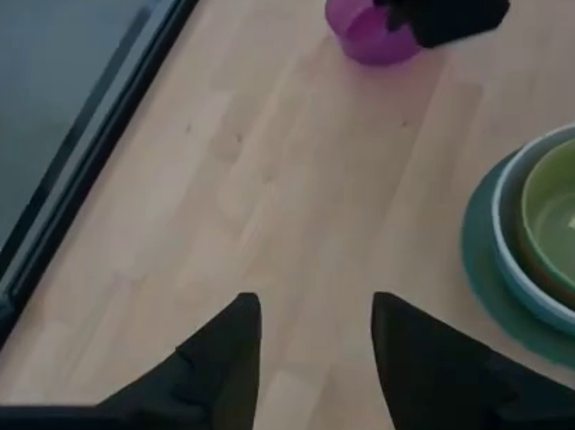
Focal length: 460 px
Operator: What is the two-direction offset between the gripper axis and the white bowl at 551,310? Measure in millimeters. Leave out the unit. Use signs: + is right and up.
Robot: (153, -78)
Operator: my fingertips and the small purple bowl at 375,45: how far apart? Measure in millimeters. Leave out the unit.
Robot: 438
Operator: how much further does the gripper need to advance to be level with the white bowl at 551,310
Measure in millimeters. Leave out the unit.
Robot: 143
